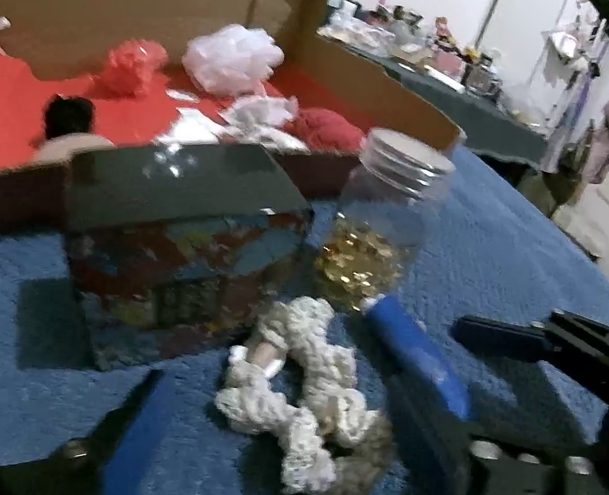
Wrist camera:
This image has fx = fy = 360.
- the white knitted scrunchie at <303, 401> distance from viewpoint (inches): 4
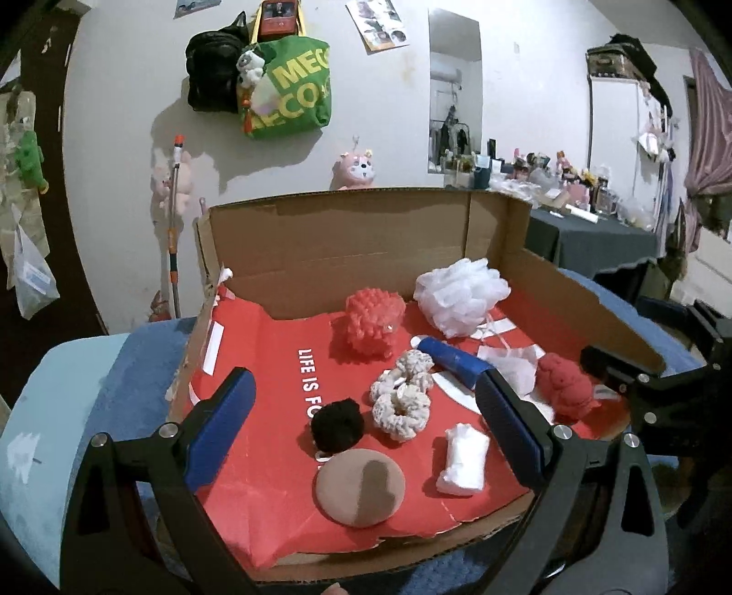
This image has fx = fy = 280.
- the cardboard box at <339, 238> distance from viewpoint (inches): 11
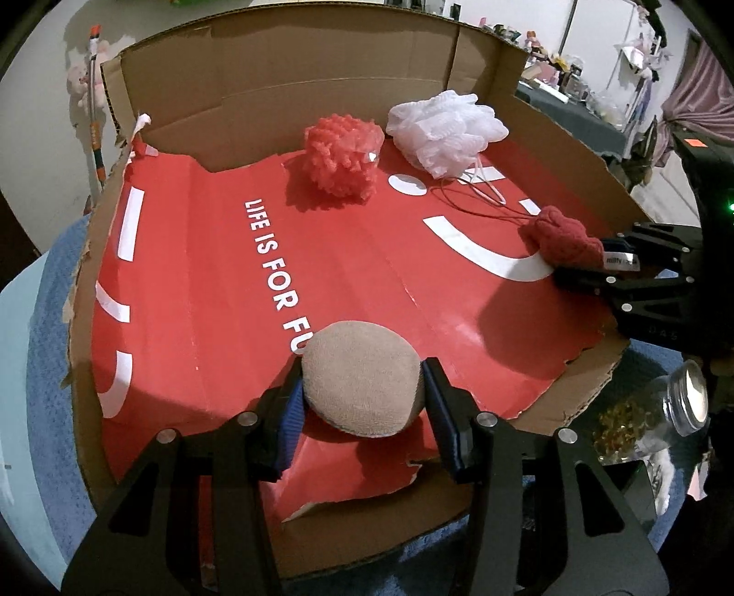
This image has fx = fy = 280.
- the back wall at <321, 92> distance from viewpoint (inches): 7
